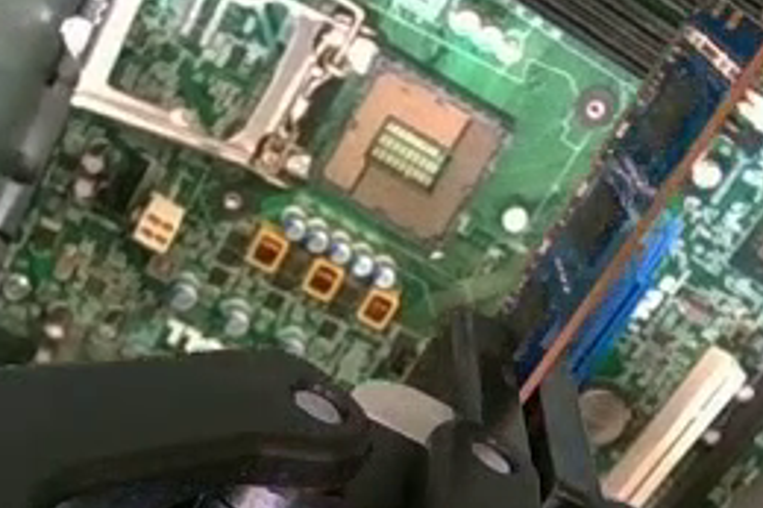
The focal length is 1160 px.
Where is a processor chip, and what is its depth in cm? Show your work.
Pixel: (412, 154)
Edges: (349, 119), (473, 186)
Apparent span = √((473 − 349)² + (186 − 119)²) = 141 px
Physical span ≈ 4.0 cm
Depth = focal length × physical span ÷ apparent span = 1160 × 4.0 ÷ 141 = 32.9 cm
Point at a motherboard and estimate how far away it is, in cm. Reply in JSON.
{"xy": [459, 33], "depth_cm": 31.1}
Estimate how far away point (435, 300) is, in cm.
35.2
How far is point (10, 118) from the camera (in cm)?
29.2
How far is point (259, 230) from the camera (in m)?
0.332
